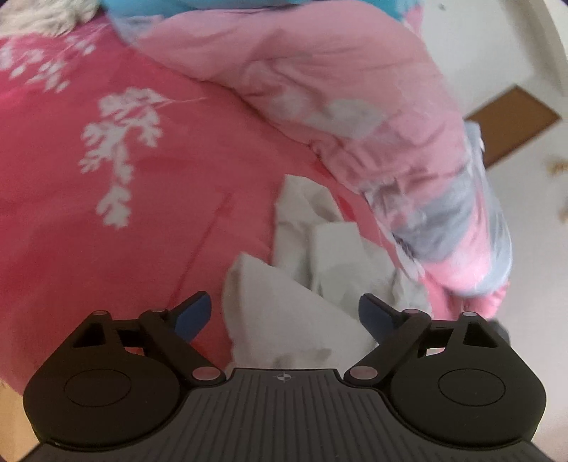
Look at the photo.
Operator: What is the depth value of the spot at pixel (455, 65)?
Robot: 178.8 centimeters
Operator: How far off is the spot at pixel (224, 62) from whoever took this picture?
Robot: 26.6 centimeters
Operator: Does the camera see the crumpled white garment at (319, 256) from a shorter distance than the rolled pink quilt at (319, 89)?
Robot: yes
